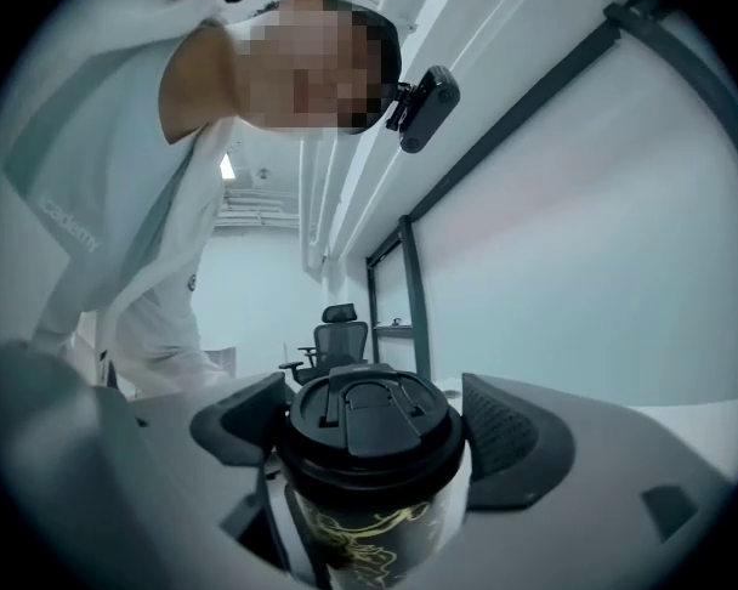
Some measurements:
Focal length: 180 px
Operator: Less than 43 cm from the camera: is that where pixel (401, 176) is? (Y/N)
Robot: N
